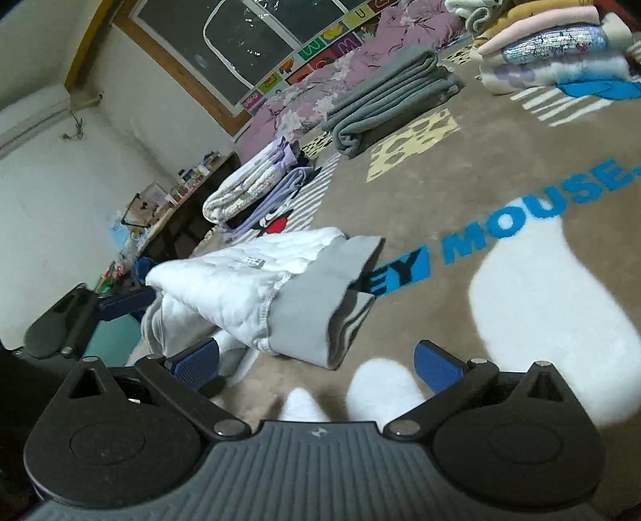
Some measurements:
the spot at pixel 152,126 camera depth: 188.1 centimeters.
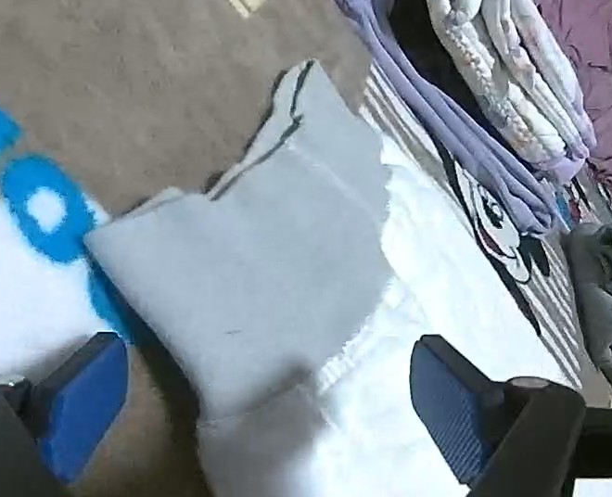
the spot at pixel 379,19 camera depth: 45.1 centimeters.
